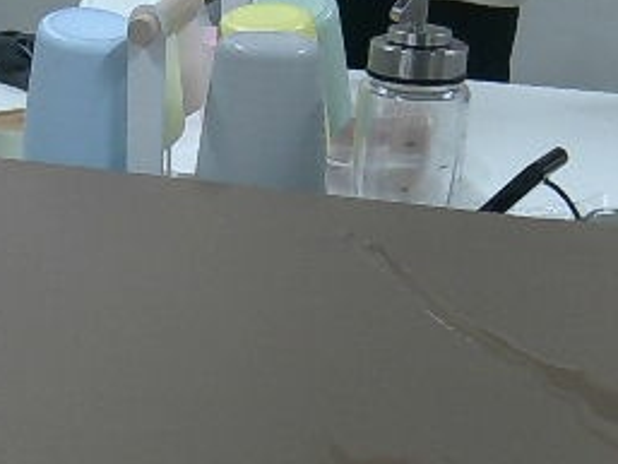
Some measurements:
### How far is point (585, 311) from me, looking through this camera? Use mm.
The camera is 452 mm from point (585, 311).

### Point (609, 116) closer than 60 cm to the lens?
No.

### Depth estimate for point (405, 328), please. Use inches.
16.8 in from the camera.

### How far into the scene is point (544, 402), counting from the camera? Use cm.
38.2 cm from the camera.

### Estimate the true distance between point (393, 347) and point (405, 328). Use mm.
~17 mm

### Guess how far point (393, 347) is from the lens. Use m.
Estimated at 0.412 m.

